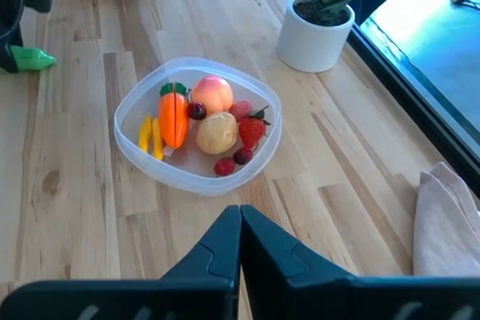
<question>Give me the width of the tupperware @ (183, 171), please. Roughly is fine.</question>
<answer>20 centimetres</answer>
